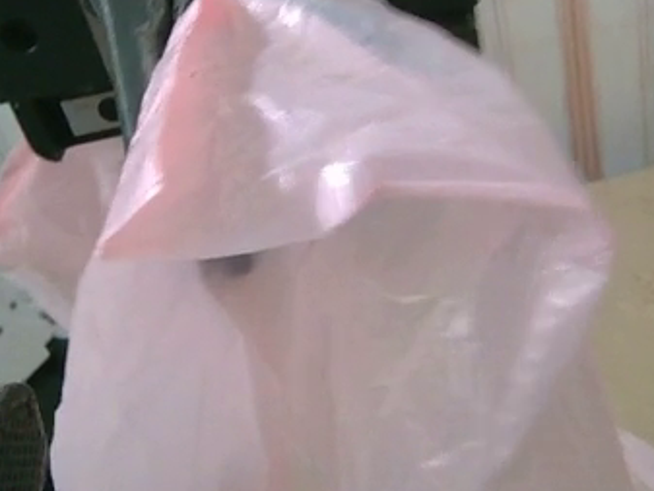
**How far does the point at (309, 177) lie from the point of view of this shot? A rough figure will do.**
74 millimetres

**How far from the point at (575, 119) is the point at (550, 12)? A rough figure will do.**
131 millimetres

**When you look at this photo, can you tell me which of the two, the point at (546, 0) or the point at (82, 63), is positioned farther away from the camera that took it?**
The point at (546, 0)

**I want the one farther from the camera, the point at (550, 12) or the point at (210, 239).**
The point at (550, 12)

